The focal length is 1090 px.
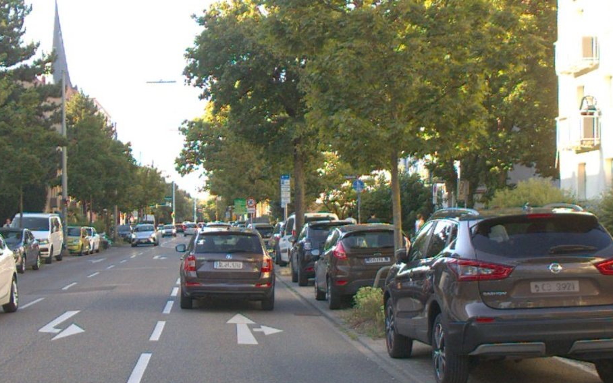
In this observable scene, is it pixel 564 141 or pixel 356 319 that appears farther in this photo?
pixel 564 141

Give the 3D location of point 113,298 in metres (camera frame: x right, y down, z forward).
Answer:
(-3.88, 2.06, 21.70)

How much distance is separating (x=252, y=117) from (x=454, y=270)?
23363mm

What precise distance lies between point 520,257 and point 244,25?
2190 cm

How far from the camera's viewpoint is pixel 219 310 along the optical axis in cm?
1939

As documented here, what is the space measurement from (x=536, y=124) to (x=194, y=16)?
66.5 feet

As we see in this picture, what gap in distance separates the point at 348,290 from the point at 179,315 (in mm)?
3168

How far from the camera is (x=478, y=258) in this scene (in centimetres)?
972

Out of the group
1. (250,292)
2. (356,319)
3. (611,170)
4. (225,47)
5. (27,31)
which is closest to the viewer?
(356,319)

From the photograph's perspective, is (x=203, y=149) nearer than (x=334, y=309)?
No

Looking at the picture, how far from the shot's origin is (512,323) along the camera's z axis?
31.1ft

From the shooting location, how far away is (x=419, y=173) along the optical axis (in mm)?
60324

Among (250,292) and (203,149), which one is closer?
(250,292)

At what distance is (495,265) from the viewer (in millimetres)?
9601

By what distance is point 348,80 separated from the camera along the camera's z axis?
49.6 feet

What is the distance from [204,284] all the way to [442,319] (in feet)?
29.3

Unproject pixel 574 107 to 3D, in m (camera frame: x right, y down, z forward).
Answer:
(10.14, -3.02, 42.26)

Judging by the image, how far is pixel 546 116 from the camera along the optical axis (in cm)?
4812

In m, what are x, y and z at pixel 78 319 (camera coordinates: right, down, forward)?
(-3.59, 1.92, 16.93)

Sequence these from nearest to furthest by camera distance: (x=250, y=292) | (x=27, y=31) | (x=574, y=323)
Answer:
1. (x=574, y=323)
2. (x=250, y=292)
3. (x=27, y=31)

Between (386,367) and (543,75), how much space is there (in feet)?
119

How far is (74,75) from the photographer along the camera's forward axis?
54089 millimetres

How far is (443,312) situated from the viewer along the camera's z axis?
10.2 m
